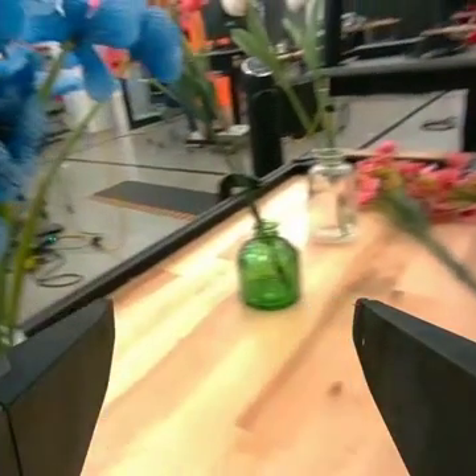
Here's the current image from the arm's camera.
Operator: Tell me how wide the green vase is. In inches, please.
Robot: 2.3
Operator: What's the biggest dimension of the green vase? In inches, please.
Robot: 3.4
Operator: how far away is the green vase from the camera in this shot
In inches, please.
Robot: 16.4
